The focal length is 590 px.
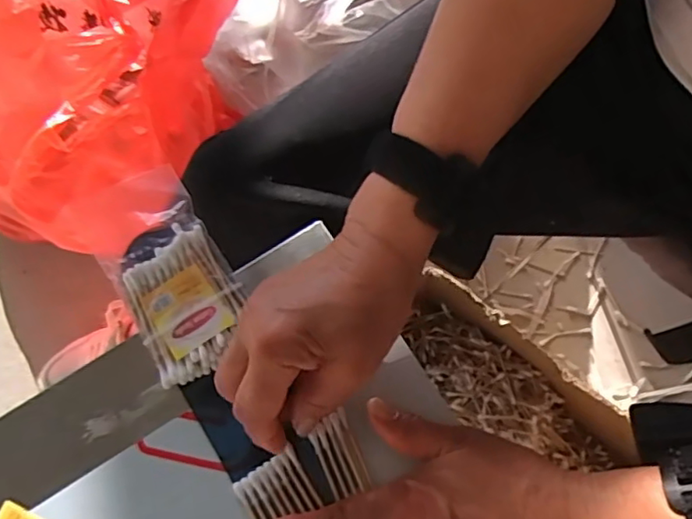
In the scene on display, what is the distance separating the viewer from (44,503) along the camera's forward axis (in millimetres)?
327

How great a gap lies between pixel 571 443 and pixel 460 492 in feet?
1.659

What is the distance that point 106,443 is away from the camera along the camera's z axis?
33.7cm

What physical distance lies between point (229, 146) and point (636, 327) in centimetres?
64.4

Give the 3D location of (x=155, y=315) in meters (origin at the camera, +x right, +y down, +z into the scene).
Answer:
(-0.112, 0.033, 0.346)

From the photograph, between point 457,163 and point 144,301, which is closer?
point 457,163

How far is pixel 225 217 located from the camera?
0.398 meters

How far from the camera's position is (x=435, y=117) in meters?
0.278

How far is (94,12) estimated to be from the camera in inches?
29.19

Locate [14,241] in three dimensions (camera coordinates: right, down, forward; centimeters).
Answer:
(-49.0, -2.6, 86.8)

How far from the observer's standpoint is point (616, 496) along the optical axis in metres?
0.265

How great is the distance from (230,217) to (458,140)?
0.179m

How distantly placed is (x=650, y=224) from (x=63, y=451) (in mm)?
372

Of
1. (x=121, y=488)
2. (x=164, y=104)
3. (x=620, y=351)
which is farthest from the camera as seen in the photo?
(x=620, y=351)

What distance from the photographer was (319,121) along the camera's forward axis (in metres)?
0.377

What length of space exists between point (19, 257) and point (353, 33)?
0.584 metres

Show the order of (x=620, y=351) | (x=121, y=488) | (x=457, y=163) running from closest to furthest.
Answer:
(x=457, y=163) → (x=121, y=488) → (x=620, y=351)

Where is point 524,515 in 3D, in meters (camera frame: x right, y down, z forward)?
(0.085, 0.122, 0.280)

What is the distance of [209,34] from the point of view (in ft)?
2.067

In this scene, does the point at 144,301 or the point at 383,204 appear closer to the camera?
the point at 383,204

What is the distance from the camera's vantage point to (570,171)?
1.106ft

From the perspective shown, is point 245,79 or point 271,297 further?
point 245,79

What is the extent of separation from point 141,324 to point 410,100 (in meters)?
0.201
